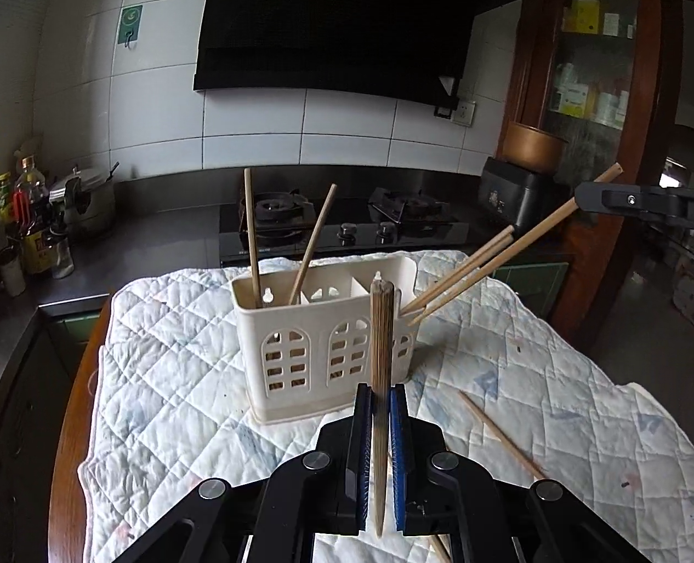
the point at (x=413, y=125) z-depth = 117 centimeters
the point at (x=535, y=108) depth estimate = 111 centimeters
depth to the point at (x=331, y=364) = 32 centimeters
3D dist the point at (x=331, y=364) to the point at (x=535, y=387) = 29 centimeters
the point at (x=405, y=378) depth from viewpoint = 41 centimeters
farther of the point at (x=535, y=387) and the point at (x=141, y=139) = the point at (x=141, y=139)
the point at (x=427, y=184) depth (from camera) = 128 centimeters
